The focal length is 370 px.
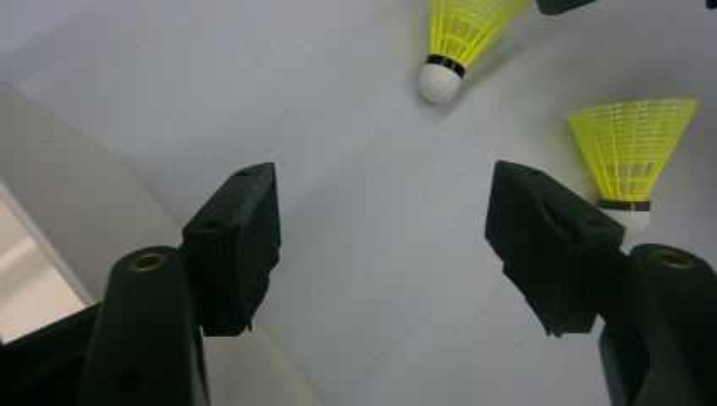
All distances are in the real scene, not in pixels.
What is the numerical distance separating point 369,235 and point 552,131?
0.488 feet

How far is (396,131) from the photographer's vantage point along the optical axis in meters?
0.24

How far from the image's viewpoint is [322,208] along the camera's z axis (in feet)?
0.74

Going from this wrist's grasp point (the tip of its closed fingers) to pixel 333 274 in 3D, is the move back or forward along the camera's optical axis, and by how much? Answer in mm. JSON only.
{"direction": "forward", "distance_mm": 111}

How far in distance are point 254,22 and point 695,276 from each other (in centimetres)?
26.4

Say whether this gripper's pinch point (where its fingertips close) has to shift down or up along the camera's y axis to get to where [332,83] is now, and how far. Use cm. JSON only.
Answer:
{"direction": "up", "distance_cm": 7.5}

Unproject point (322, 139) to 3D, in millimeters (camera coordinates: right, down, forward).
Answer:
(-23, -41, 236)

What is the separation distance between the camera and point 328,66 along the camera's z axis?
247 millimetres

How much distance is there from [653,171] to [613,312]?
0.627ft

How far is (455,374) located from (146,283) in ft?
0.64

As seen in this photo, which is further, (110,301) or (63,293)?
(63,293)

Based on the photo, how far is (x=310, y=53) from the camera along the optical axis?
0.813 ft

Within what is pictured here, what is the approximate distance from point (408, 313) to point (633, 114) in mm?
169

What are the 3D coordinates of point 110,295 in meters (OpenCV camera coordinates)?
(-0.042, 0.016, 0.062)

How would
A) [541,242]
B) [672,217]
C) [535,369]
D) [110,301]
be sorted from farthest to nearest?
[672,217] → [535,369] → [541,242] → [110,301]

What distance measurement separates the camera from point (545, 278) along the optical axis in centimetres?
8.3

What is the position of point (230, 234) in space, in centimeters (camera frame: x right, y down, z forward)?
(-2.6, 0.6, 7.4)

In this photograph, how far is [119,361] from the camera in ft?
0.17

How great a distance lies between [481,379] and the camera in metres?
0.21

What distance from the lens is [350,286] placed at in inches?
8.58

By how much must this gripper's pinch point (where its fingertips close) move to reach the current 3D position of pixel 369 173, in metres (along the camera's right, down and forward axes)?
(0.002, -0.014, 0.127)

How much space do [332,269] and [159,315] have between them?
16.3cm

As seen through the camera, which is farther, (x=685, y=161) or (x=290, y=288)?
(x=685, y=161)

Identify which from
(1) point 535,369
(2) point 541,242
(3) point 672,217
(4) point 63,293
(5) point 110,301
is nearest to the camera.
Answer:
(5) point 110,301

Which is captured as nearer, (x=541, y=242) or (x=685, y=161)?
(x=541, y=242)

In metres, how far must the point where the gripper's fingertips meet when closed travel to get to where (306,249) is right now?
0.12

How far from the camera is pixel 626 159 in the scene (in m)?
0.21
